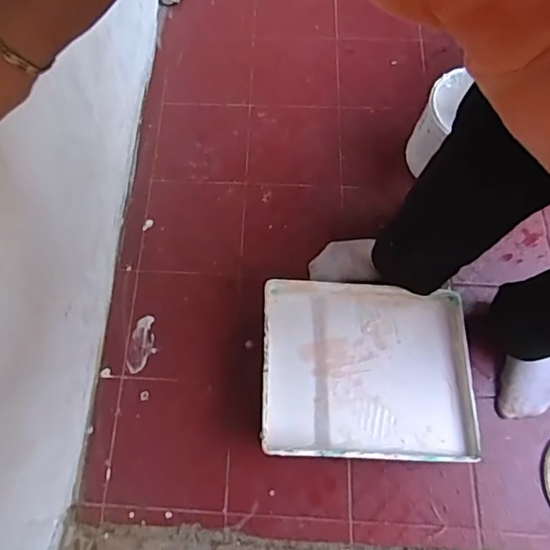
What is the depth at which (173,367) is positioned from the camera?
96.7 cm

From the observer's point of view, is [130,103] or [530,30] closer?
[530,30]

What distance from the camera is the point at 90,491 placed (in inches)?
35.40

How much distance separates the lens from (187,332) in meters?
0.99

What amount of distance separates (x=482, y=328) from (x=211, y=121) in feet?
2.25

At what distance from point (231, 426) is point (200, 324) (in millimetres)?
188

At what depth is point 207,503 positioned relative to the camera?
2.967 feet

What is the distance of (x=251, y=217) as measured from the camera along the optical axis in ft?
3.44

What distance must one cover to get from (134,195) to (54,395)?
1.425 feet

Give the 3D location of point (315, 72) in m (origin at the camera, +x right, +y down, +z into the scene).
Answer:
(0.089, -0.472, 1.160)

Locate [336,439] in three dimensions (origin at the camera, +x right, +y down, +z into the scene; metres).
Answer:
(0.096, 0.262, 0.907)

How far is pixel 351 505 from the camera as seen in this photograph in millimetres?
908

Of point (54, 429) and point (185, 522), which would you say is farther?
point (185, 522)

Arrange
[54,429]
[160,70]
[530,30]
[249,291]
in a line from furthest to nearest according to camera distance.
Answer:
1. [160,70]
2. [249,291]
3. [54,429]
4. [530,30]

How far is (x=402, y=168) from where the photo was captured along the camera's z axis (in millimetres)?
1118

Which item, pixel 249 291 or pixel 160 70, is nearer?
pixel 249 291

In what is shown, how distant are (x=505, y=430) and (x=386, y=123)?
644 mm

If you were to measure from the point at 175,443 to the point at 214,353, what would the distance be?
0.536ft

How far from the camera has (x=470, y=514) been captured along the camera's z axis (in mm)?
912

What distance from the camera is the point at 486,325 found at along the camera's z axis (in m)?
0.98

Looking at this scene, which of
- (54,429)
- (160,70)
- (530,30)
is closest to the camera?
(530,30)

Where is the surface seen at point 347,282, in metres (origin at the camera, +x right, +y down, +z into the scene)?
(0.126, 0.006, 0.963)

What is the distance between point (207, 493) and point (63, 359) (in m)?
0.33
